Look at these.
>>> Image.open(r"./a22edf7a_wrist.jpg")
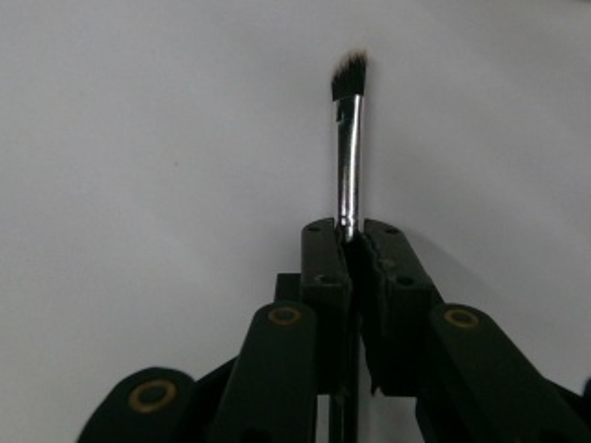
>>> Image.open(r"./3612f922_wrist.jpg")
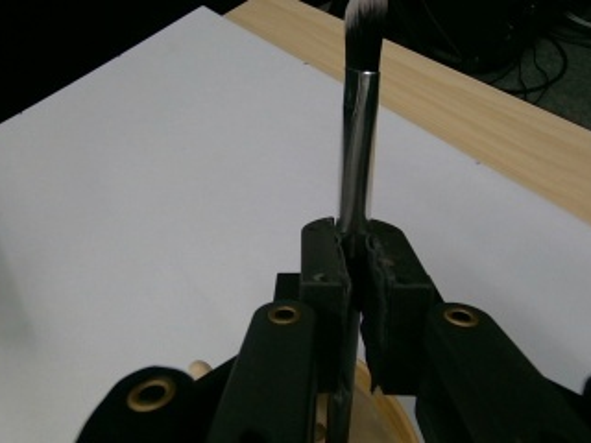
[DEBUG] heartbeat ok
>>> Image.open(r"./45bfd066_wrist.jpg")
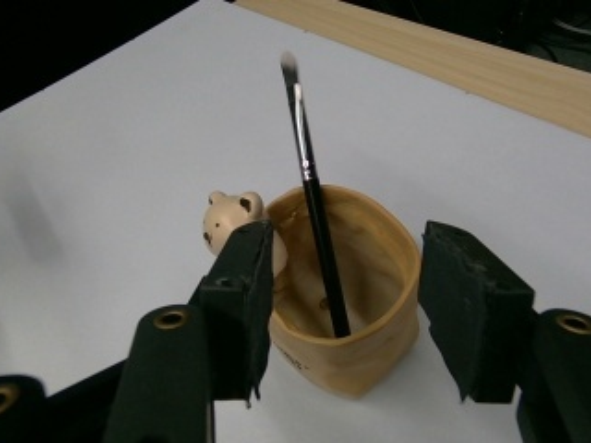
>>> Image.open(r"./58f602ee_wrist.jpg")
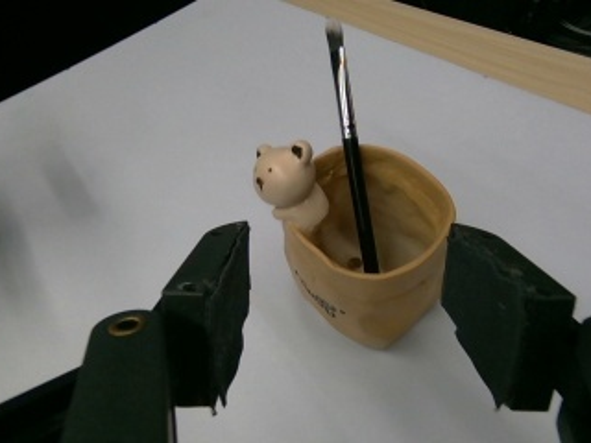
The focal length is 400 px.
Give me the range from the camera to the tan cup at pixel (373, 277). 0.151 meters.
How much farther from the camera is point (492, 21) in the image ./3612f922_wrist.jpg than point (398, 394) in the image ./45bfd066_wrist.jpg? 1.005 meters.
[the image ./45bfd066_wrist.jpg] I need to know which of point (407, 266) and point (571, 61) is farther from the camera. Point (571, 61).
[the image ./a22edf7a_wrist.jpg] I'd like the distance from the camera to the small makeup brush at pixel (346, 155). 0.115 meters.
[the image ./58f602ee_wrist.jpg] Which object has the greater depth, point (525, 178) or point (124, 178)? Point (124, 178).
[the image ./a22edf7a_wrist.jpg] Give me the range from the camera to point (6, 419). 0.113 meters.
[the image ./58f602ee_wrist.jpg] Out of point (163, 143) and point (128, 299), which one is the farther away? Point (163, 143).
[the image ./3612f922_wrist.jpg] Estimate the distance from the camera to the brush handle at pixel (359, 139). 0.085 meters.
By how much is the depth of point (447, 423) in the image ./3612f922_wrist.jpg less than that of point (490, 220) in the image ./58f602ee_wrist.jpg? 0.183 meters.
